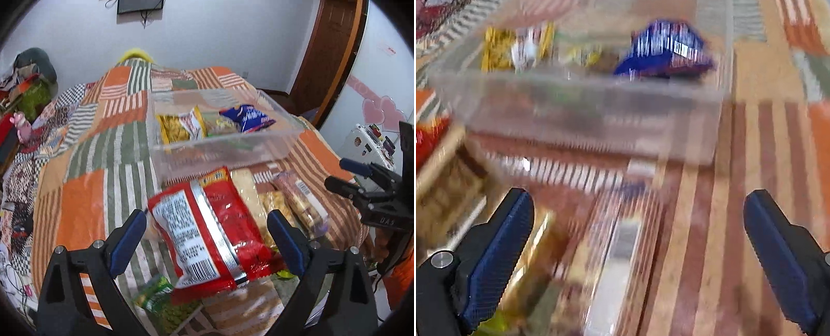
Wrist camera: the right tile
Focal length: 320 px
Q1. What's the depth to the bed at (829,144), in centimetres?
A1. 22.3 centimetres

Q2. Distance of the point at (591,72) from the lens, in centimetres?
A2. 26.1 centimetres

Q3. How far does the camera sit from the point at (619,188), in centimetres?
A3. 21.7 centimetres

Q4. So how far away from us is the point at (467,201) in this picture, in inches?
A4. 8.0 inches

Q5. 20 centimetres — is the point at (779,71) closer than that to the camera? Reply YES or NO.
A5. NO

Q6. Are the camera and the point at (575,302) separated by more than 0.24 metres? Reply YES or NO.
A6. NO

